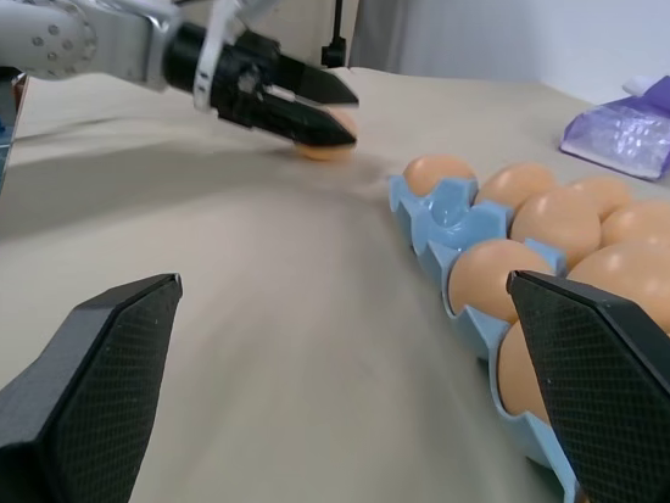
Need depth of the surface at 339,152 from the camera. 14.7 inches.
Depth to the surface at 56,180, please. 11.6 inches.
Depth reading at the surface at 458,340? 8.5 inches.
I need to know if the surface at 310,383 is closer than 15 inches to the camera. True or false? True.
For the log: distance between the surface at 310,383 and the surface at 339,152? 9.1 inches.
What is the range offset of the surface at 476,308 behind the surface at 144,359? 4.1 inches.
